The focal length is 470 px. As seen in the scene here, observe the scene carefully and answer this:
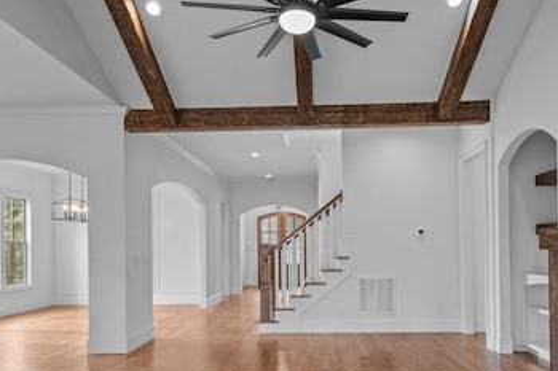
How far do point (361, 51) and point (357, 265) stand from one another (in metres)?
2.94

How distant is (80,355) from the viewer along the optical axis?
18.0ft

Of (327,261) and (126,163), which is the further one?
(327,261)

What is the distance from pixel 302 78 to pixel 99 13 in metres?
2.07

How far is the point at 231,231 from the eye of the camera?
39.5 ft

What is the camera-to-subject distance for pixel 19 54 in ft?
14.6

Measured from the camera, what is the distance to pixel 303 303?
6.63 m

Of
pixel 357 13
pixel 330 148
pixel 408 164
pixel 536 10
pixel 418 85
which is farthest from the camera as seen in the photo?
pixel 330 148

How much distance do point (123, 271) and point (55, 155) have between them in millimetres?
1600

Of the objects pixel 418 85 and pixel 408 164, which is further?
pixel 408 164

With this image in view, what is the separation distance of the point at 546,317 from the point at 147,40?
537cm

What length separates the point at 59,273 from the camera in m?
10.6

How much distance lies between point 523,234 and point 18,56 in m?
5.48

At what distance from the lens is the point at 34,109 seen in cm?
586

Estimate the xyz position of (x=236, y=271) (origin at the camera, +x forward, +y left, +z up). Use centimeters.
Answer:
(1203, 107, -227)

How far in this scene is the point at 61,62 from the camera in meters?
4.61

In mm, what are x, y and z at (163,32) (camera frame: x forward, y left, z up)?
(5126, 1162, 1526)

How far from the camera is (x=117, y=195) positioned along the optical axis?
225 inches

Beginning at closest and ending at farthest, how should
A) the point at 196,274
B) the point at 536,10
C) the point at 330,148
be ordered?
the point at 536,10
the point at 330,148
the point at 196,274

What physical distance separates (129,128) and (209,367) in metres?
2.98

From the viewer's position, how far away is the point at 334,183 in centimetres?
805

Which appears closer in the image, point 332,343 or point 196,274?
point 332,343

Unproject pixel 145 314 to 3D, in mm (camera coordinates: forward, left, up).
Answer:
(6290, 1792, -1770)
